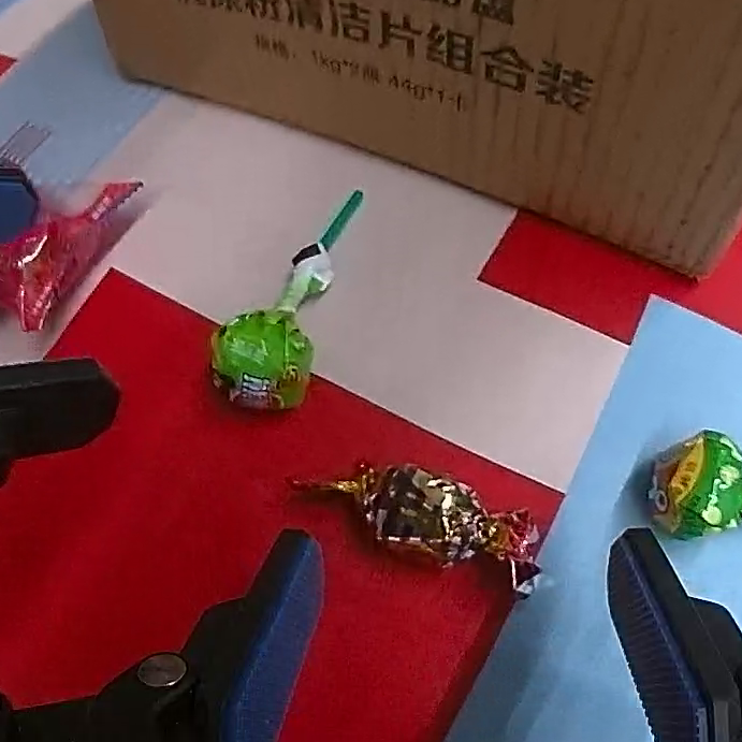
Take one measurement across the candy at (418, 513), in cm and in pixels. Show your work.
Actual size ≈ 5.5 cm
Edges: (314, 479), (536, 552)
Size in the image = √((536 - 314)² + (552 - 479)²) = 234 px
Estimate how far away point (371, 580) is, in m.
0.15
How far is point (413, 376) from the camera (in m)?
0.17
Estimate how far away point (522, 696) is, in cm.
13.6
